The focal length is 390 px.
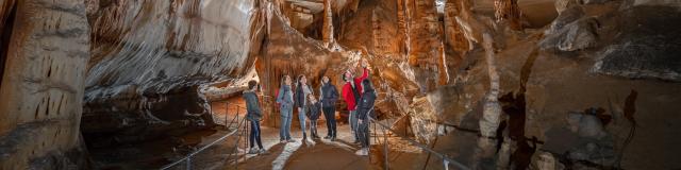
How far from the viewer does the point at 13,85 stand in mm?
3689

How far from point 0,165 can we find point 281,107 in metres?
3.52

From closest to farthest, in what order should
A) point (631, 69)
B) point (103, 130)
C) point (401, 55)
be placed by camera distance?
point (631, 69), point (103, 130), point (401, 55)

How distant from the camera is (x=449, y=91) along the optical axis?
5.50m

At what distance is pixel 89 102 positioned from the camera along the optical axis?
8.27 metres

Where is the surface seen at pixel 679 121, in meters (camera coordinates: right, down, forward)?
(2.59, 0.28, 3.01)

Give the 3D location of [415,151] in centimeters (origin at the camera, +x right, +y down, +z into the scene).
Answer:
(125, 111, 657)

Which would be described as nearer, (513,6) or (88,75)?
(88,75)

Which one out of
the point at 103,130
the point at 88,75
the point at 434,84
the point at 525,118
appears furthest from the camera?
the point at 434,84

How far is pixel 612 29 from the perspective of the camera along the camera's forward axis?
155 inches

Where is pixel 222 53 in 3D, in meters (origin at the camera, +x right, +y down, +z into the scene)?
(-2.57, -0.69, 8.62)

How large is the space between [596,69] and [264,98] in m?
9.11

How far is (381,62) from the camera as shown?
12836mm

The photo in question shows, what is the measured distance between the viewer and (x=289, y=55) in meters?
11.1

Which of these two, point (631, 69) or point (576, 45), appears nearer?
point (631, 69)

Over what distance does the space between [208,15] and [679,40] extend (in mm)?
6668

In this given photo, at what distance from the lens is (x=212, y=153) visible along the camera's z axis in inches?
253

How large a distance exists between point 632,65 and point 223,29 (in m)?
6.87

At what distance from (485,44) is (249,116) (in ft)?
10.6

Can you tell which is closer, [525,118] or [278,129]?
[525,118]

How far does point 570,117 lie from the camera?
352 centimetres

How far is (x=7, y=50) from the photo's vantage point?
3.75 metres

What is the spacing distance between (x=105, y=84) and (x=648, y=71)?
26.1ft
